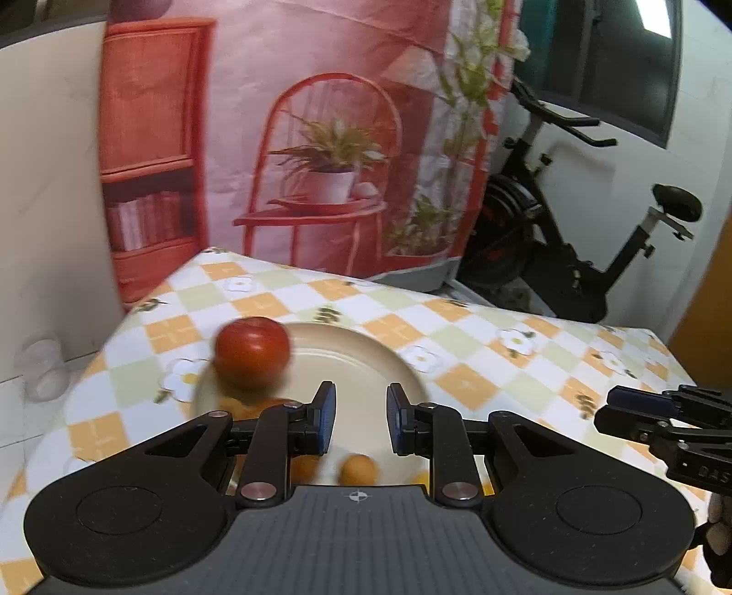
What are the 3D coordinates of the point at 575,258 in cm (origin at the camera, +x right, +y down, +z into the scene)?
(73.8, -17.3, 99.2)

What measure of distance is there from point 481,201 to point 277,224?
0.855m

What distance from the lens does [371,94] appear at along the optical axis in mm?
726

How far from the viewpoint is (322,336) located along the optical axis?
1.120 feet

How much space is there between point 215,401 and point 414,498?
24.0 cm

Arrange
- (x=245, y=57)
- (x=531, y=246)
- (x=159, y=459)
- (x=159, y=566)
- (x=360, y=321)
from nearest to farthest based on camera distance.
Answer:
(x=159, y=566) < (x=159, y=459) < (x=360, y=321) < (x=245, y=57) < (x=531, y=246)

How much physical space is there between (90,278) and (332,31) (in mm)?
900

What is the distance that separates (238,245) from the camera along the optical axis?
0.743m

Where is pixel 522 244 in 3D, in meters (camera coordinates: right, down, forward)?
(0.658, -0.263, 1.253)

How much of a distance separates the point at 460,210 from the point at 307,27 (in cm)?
86.1

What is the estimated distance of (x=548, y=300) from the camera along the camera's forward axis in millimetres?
1248

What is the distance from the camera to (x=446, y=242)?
4.166 feet

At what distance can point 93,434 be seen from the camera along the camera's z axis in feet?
0.683

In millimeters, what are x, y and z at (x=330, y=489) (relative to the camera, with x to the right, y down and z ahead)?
(-6, 36, 62)

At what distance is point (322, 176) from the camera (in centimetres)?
78.5

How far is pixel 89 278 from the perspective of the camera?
75.3 cm

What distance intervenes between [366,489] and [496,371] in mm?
347

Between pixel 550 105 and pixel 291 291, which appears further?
pixel 550 105

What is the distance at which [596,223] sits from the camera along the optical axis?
119.6 centimetres

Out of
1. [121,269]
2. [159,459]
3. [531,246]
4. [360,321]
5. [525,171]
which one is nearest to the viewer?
[159,459]

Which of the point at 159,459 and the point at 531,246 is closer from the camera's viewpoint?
the point at 159,459

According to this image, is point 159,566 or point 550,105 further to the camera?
point 550,105

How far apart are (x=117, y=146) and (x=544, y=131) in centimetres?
162.1
